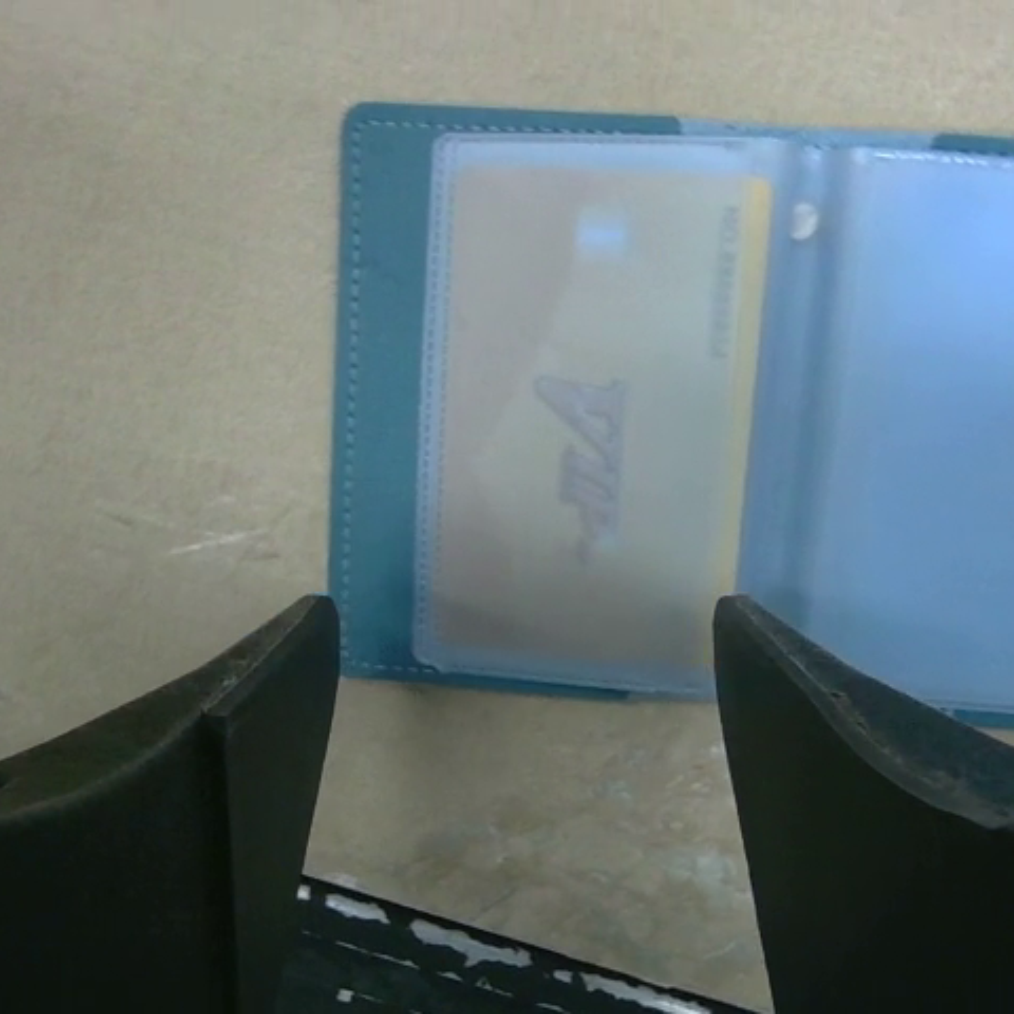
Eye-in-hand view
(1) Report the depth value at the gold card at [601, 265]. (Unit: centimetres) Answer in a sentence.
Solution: In this image, the depth of the gold card at [601, 265] is roughly 16.4 centimetres.
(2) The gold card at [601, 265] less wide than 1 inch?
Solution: no
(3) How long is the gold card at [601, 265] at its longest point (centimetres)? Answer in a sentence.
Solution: The longest measurement of the gold card at [601, 265] is around 9.3 centimetres.
